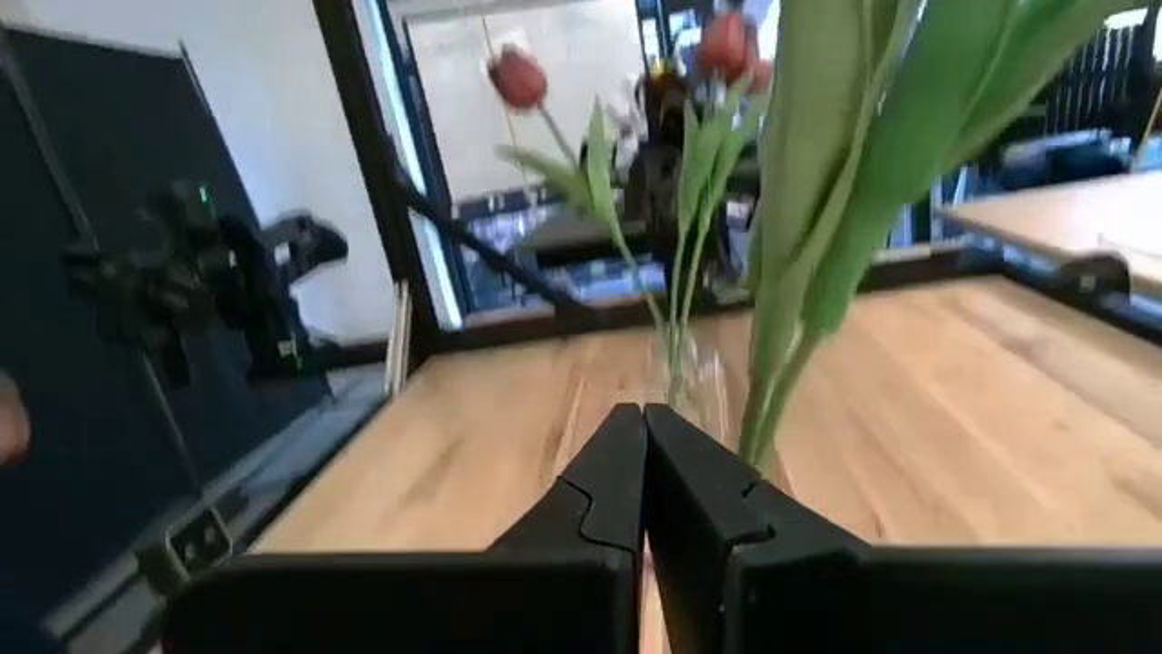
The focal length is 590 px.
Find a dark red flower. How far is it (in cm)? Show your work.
Pixel: (514, 69)
Edges: (500, 54), (538, 105)
Span in the image = sqrt((538 - 500)^2 + (105 - 54)^2) = 64 px
True span: about 4.4 cm
Distance from the camera = focal length * true span / span in the image = 590 * 4.4 / 64 = 40.6 cm
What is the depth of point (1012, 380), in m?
0.47
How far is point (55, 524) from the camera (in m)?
1.73
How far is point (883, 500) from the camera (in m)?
0.37
